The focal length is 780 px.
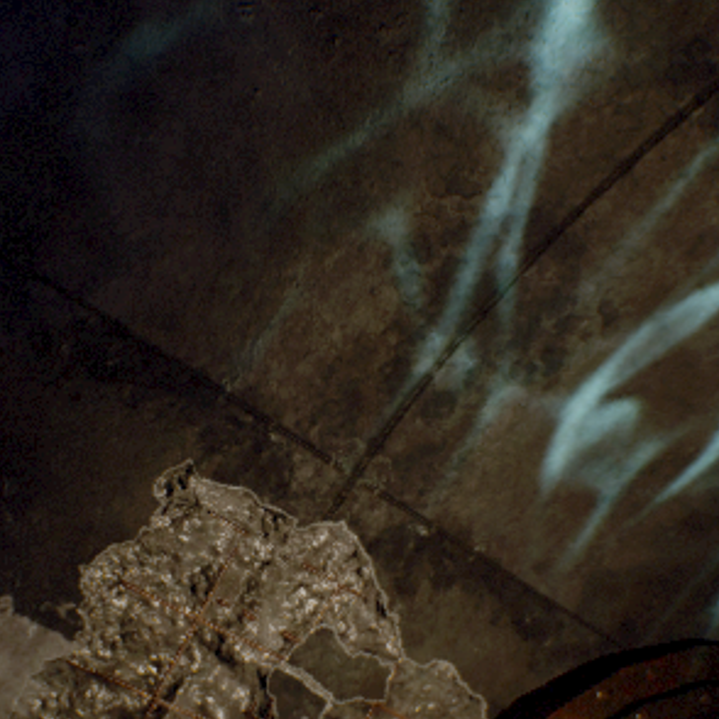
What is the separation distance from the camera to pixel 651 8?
2.32m

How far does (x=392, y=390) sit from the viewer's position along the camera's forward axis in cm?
279

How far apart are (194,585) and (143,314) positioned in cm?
93

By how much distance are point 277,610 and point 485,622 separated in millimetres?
883

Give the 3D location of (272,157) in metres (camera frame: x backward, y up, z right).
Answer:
(-2.49, 0.58, -0.27)

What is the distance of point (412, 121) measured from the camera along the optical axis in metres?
2.49

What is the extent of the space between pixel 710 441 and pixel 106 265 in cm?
228

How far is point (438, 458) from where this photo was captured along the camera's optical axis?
2900 mm

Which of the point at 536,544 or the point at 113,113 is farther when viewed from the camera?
the point at 536,544

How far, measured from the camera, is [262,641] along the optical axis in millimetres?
2687

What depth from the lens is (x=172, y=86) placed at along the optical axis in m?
2.38

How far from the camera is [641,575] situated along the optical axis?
325 centimetres

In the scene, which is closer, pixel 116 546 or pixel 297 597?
pixel 116 546

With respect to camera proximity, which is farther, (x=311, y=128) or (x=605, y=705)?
(x=605, y=705)

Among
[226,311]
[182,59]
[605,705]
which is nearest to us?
[182,59]

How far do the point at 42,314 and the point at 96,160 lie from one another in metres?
0.49

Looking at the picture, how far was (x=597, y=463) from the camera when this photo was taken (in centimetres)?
305

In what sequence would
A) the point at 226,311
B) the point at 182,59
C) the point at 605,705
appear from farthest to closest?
the point at 605,705 → the point at 226,311 → the point at 182,59

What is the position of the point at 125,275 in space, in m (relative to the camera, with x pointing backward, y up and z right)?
(-2.48, 0.25, -0.74)

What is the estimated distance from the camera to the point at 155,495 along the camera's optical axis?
2.55 m

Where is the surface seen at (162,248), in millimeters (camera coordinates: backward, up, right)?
(-2499, 332, -623)

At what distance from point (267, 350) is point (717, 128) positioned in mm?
1462

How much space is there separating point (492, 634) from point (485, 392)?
1005 mm
